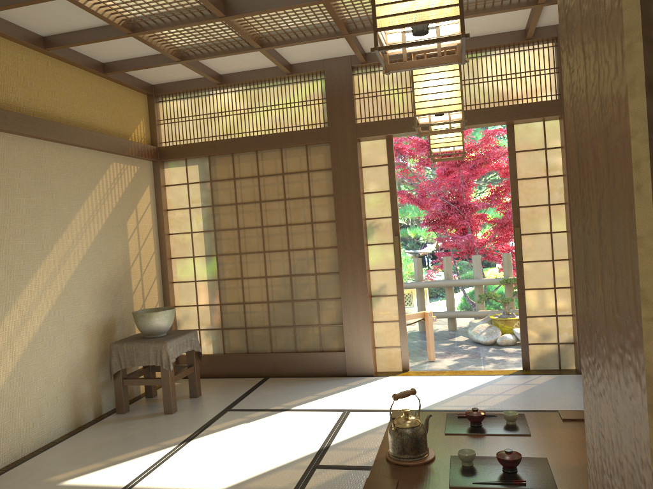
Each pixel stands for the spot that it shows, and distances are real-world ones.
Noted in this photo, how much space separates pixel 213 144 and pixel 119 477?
128 inches

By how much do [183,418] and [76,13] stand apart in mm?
3054

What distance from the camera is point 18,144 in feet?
13.2

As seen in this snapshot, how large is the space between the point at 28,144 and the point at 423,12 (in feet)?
11.9

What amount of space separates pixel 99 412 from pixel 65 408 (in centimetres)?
43

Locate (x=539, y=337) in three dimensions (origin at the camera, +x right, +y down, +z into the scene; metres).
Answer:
(1.92, 0.85, 5.12)

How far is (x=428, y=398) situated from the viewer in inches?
176

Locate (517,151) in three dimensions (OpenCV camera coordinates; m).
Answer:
(1.72, -0.84, 5.10)

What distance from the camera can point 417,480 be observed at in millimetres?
2289

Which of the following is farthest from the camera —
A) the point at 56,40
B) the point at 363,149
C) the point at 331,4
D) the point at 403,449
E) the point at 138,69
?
the point at 363,149

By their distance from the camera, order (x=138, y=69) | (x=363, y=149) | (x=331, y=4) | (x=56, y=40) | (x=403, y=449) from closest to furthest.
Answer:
(x=403, y=449), (x=331, y=4), (x=56, y=40), (x=138, y=69), (x=363, y=149)

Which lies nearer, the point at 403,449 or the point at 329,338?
the point at 403,449

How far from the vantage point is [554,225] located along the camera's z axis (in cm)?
505

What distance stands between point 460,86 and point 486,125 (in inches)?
108

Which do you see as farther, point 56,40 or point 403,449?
point 56,40

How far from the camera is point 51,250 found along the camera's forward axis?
4.26 m

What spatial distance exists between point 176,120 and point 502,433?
14.6ft

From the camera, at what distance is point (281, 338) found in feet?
18.3

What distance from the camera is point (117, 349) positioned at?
4627mm

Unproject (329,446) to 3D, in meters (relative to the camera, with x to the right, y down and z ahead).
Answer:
(0.02, 1.30, 3.62)

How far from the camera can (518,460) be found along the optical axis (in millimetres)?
2260

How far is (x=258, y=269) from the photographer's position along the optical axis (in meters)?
5.61

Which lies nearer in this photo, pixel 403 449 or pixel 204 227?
pixel 403 449
